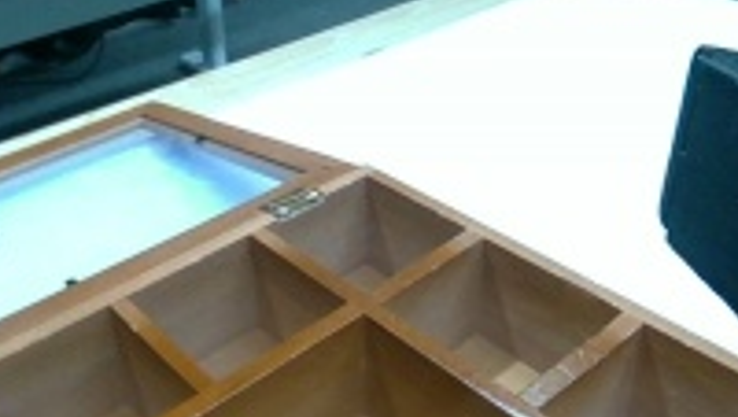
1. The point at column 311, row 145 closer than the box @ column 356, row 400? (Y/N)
N.
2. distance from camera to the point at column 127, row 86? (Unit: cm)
206.2 cm.
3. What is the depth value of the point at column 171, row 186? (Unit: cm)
40.2 cm.
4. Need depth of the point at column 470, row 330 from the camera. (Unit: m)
0.337 m.
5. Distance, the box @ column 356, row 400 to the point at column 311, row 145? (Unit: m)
0.214 m.
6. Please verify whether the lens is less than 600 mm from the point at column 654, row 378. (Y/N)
Y.
